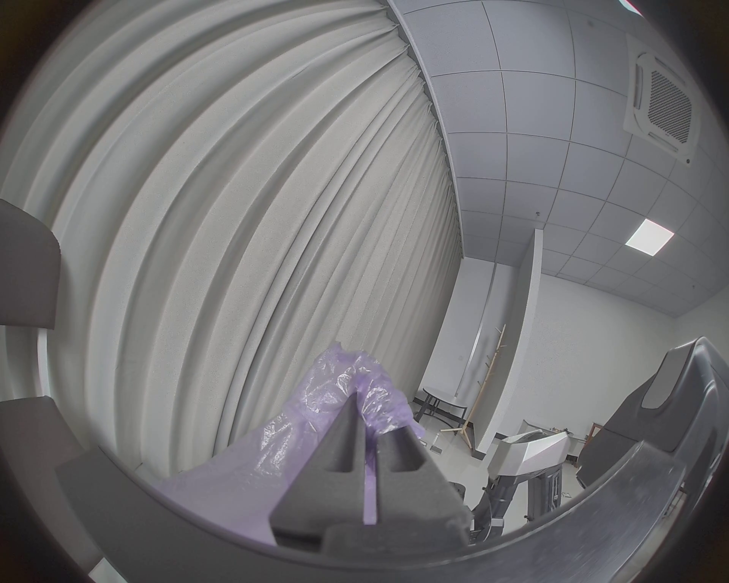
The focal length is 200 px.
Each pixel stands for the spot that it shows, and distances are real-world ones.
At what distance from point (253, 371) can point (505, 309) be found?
11.939 ft

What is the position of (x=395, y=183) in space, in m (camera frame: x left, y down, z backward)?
(-0.204, -0.709, -1.172)

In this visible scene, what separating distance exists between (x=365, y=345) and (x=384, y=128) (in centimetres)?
133.3

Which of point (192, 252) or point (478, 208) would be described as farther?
point (478, 208)

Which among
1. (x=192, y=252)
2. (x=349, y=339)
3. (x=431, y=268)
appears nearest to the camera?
(x=192, y=252)

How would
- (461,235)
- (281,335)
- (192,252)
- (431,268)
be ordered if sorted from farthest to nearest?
(461,235)
(431,268)
(281,335)
(192,252)

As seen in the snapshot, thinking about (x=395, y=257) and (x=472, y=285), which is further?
(x=472, y=285)

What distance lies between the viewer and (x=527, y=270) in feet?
7.29

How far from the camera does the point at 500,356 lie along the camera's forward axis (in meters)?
2.37

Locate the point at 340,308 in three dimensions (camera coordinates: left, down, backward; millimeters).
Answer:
(129, 87, -1060)

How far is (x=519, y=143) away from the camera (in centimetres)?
122.7

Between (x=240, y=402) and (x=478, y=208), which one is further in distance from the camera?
(x=478, y=208)

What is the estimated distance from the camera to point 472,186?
205.0 cm

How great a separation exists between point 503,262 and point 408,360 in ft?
8.50

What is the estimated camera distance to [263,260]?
0.63 meters

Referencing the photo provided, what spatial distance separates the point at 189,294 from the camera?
456 mm

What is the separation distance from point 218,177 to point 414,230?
4.461 feet

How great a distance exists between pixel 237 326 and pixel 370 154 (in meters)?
0.98

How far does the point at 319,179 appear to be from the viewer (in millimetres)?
699

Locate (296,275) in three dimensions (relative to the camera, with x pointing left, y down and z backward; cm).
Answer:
(25.9, -6.4, -73.2)

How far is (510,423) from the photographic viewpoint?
7.067ft

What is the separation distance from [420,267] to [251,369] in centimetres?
159.4

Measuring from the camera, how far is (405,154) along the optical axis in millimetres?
1173
